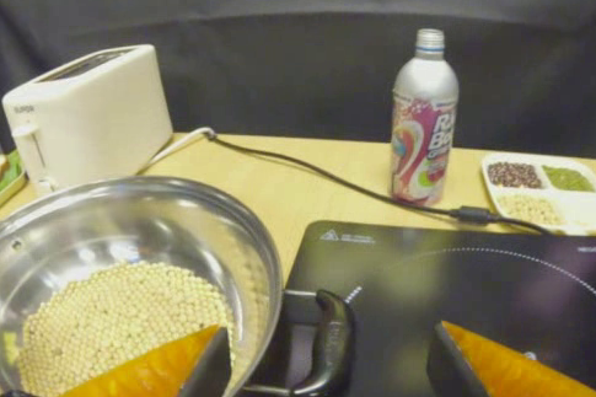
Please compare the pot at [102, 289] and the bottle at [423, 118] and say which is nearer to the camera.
The pot.
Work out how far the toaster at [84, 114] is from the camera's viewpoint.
Around 38 centimetres.
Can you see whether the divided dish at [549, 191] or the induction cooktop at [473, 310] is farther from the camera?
The divided dish.
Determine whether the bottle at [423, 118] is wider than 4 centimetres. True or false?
True.
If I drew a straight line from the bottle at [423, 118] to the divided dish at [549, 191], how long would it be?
Around 19 centimetres.
